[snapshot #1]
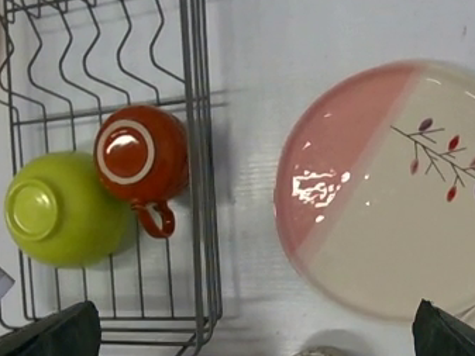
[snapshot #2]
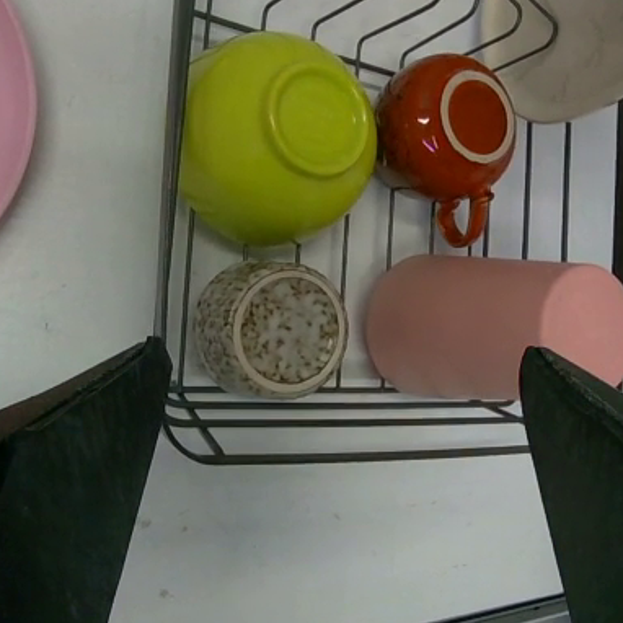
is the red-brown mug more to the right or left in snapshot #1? left
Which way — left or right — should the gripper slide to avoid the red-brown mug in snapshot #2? left
